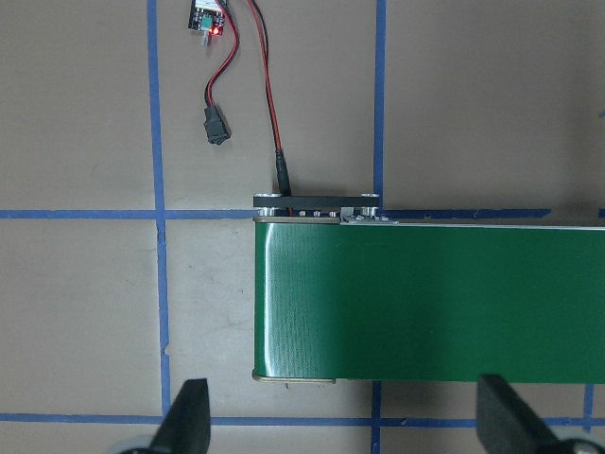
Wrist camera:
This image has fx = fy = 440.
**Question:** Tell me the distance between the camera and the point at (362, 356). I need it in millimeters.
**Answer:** 418

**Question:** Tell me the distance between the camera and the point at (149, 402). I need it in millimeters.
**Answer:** 506

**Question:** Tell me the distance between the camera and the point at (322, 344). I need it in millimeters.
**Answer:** 418

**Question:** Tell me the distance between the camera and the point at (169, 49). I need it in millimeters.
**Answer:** 464

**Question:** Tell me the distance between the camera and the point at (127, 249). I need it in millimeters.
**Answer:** 488

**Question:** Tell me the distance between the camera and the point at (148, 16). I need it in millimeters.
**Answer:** 461

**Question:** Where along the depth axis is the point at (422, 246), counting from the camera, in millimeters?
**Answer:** 408

